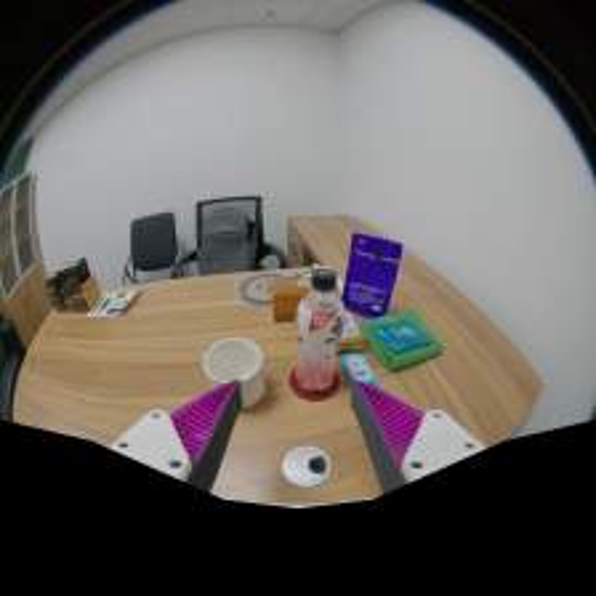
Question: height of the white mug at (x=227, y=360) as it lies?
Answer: 9.0 cm

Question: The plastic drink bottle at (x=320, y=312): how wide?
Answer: 5.6 cm

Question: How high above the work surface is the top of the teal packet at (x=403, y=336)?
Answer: 3.5 cm

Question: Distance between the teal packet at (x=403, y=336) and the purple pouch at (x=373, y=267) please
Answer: 17.2 cm

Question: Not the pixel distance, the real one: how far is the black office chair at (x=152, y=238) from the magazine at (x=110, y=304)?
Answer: 96.5 cm

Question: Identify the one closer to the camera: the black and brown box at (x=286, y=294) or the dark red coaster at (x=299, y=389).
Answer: the dark red coaster

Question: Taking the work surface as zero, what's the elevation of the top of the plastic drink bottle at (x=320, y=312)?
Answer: 21.4 cm

